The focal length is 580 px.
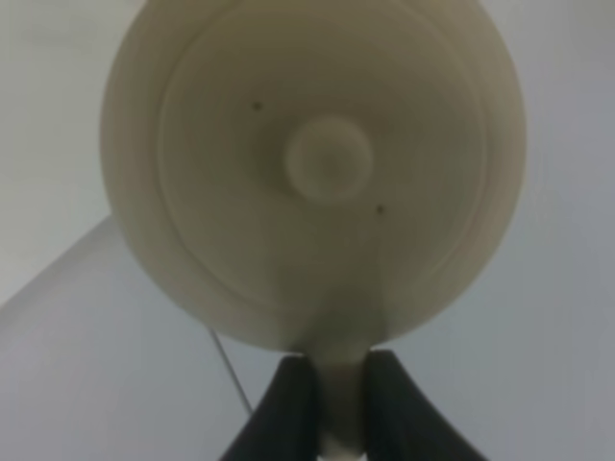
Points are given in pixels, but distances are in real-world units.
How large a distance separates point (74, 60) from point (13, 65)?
0.02 m

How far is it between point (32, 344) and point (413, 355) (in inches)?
9.84

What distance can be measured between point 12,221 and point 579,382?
33.5 centimetres

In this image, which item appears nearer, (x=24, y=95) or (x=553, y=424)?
(x=24, y=95)

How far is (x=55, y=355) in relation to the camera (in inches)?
15.18

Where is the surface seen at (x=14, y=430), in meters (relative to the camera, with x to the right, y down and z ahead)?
(-0.196, 0.133, 0.394)

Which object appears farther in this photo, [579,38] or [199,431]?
[199,431]

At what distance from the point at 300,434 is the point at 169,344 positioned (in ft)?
0.93

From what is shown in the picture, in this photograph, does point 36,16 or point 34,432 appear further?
point 34,432

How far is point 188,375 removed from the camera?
0.35m

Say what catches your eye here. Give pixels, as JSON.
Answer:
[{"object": "teapot", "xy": [317, 173]}]

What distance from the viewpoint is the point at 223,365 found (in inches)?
13.76

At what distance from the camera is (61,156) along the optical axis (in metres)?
0.30

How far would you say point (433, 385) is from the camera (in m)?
0.35

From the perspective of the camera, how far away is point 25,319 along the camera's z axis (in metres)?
0.40

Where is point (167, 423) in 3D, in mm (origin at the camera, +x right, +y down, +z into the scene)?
(-87, 118, 362)

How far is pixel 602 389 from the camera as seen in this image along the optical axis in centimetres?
32.0

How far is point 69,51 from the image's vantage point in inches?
9.05
